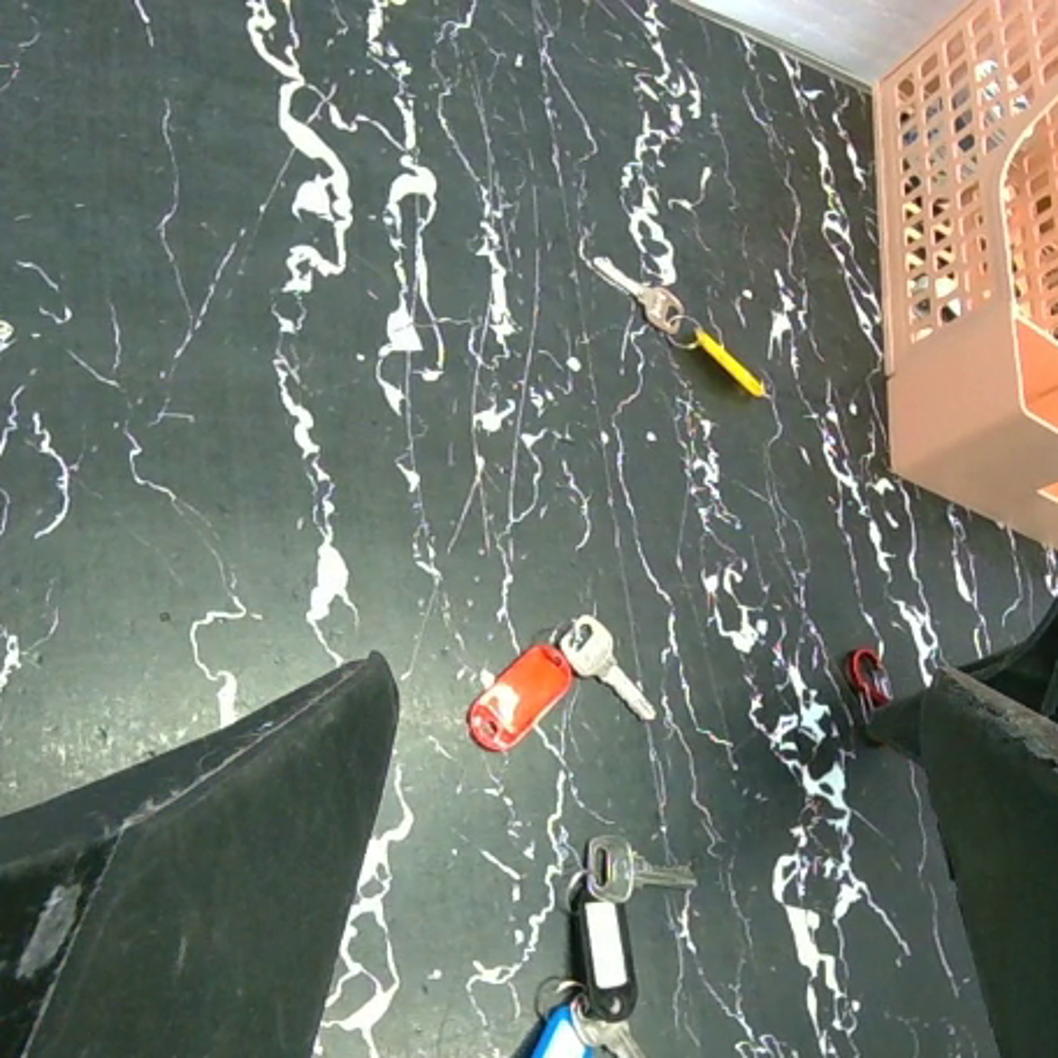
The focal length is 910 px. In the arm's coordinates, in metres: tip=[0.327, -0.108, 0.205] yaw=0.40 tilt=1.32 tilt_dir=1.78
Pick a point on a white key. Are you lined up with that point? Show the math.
White key: pixel (599, 1033)
Spot straight below the gripper: (300, 796)
Error right in the image ≈ 0.114 m
Error up in the image ≈ -0.073 m
Image right, in the arm's axes = (cos(yaw), sin(yaw)) = (cos(0.40), sin(0.40)) = (0.921, 0.389)
Image up, in the arm's axes = (-sin(yaw), cos(yaw)) = (-0.389, 0.921)
Move = error right · image right + error up · image up = 0.114 · (0.921, 0.389) + (-0.073) · (-0.389, 0.921) = (0.133, -0.023) m
Target = tip + move = (0.327, -0.108) + (0.133, -0.023) = (0.460, -0.131) m
Length of the move = √(0.133² + (-0.023)²) = 0.135 m
Lined up (within 0.02 m)? 0.135 ≥ 0.02, so no
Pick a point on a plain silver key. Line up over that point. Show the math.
Plain silver key: pixel (583, 643)
Spot straight below the gripper: (300, 796)
Error right in the image ≈ 0.101 m
Error up in the image ≈ 0.070 m
Image right, in the arm's axes = (cos(yaw), sin(yaw)) = (cos(0.40), sin(0.40)) = (0.921, 0.389)
Image up, in the arm's axes = (-sin(yaw), cos(yaw)) = (-0.389, 0.921)
Move = error right · image right + error up · image up = 0.101 · (0.921, 0.389) + 0.070 · (-0.389, 0.921) = (0.066, 0.104) m
Target = tip + move = (0.327, -0.108) + (0.066, 0.104) = (0.393, -0.004) m
Length of the move = √(0.066² + 0.104²) = 0.123 m
Lined up before the move (within 0.02 m)? 0.123 ≥ 0.02, so no
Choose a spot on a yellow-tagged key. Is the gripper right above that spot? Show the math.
Yellow-tagged key: pixel (718, 353)
Spot straight below the gripper: (300, 796)
Error right in the image ≈ 0.165 m
Error up in the image ≈ 0.230 m
Image right, in the arm's axes = (cos(yaw), sin(yaw)) = (cos(0.40), sin(0.40)) = (0.921, 0.389)
Image up, in the arm's axes = (-sin(yaw), cos(yaw)) = (-0.389, 0.921)
Move = error right · image right + error up · image up = 0.165 · (0.921, 0.389) + 0.230 · (-0.389, 0.921) = (0.062, 0.276) m
Target = tip + move = (0.327, -0.108) + (0.062, 0.276) = (0.389, 0.168) m
Length of the move = √(0.062² + 0.276²) = 0.283 m
Lined up (within 0.02 m)? 0.283 ≥ 0.02, so no
